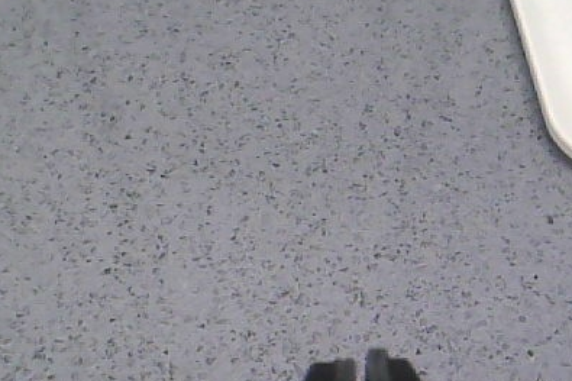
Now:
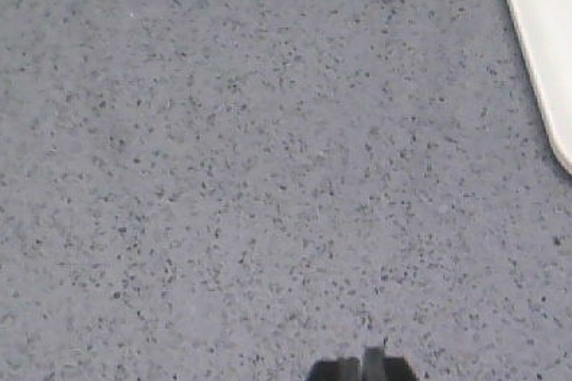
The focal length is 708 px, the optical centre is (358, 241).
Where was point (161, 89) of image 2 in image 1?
[153, 65]
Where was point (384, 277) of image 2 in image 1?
[377, 254]
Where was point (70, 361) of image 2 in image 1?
[60, 336]
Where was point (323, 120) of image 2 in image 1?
[316, 98]
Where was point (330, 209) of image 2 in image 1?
[324, 186]
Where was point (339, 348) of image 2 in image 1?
[331, 325]
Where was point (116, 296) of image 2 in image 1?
[107, 272]
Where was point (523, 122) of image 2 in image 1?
[518, 101]
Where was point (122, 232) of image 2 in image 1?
[113, 208]
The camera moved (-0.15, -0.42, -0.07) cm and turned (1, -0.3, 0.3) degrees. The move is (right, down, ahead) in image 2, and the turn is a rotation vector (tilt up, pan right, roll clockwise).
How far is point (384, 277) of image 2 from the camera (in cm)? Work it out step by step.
In image 1: (377, 254)
Lens distortion: small
Corrected for the turn = (377, 254) rotated by (-1, 0.3, -0.3) degrees = (381, 266)
Disparity in y = 266 - 277 = -11 px
Pixels from centre = 266 - 241 = 25 px
Depth = (focal length · move down - pixels from centre · move ahead) / disparity = (708 · (-0.42) - 25 · (-0.07)) / (-11) = (-297.36 - (-1.75)) / (-11) = -295.61 / (-11) = 26.9 cm
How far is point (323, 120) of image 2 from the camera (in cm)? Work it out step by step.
In image 1: (316, 98)
Lens distortion: small
Corrected for the turn = (316, 98) rotated by (-1, 0.3, -0.3) degrees = (319, 111)
Disparity in y = 111 - 120 = -9 px, too small to triangulate
Depth ≈ 31.8 cm
